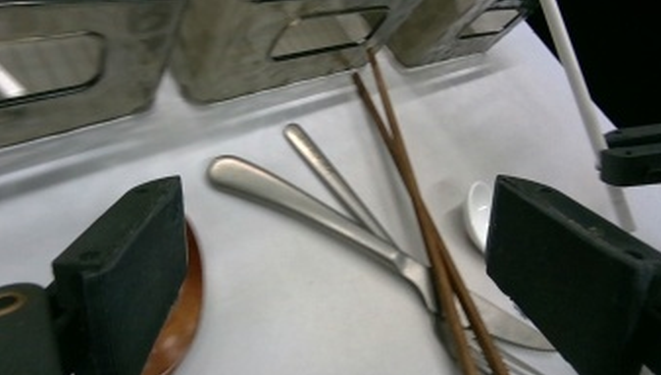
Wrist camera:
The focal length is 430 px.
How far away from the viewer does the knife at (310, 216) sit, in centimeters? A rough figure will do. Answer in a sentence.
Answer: Seen from the camera, the knife at (310, 216) lies at a depth of 22 centimeters.
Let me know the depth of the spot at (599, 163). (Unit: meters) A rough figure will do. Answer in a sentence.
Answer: The distance from the camera to the spot at (599, 163) is 0.24 meters.
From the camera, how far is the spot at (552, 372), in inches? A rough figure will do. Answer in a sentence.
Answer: The spot at (552, 372) sits 11 inches from the camera.
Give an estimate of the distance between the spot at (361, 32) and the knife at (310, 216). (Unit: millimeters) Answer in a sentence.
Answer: The direct distance between the spot at (361, 32) and the knife at (310, 216) works out to 119 millimeters.
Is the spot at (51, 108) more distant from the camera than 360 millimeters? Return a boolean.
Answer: false
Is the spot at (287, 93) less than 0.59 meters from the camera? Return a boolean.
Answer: true
